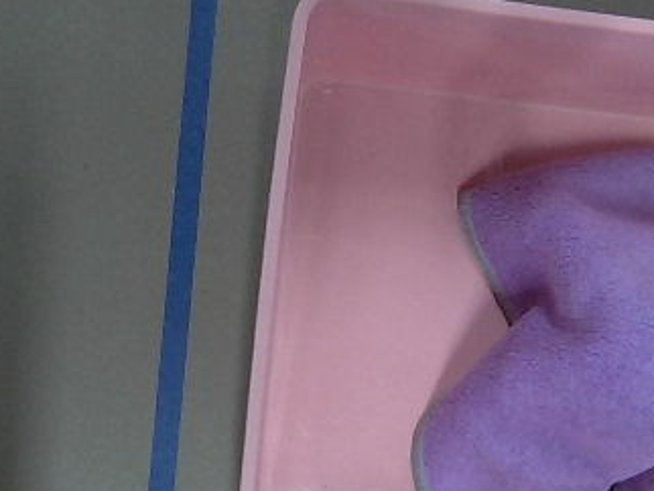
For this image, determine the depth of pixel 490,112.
15.1 in
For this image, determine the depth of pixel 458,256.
15.1 in
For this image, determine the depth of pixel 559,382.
12.8 in
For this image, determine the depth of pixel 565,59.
12.8 in
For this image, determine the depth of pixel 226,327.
14.7 in
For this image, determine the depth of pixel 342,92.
14.8 in
